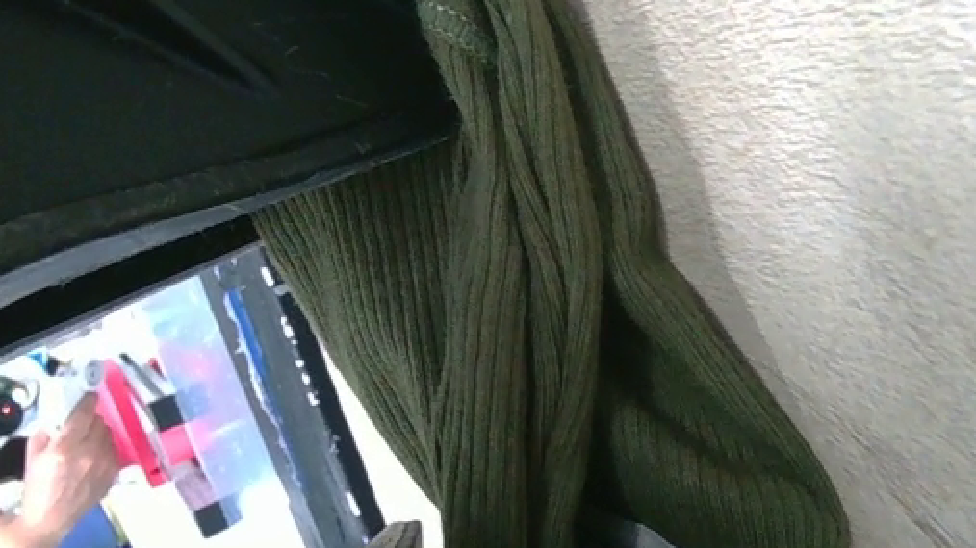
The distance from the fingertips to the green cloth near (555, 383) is 0.048 m.
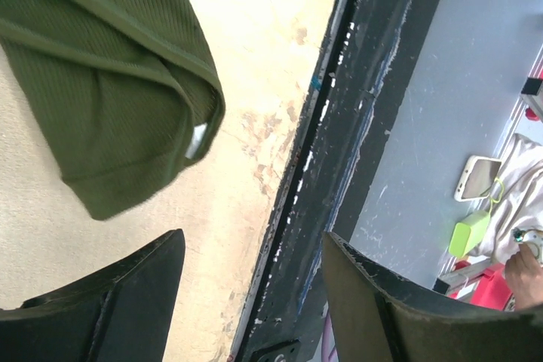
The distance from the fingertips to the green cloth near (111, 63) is 0.099 m.
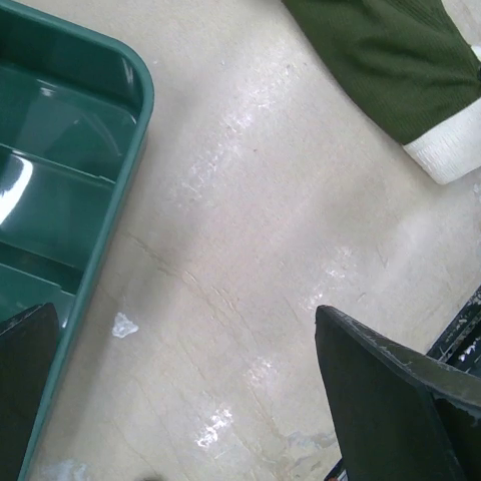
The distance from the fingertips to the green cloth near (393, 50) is 0.228 m.
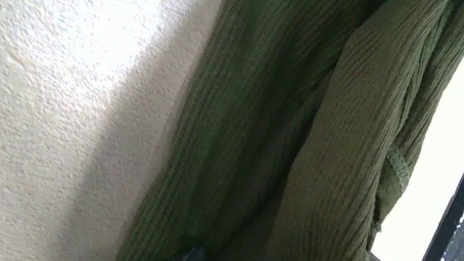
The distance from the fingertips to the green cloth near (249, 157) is 0.033 m.
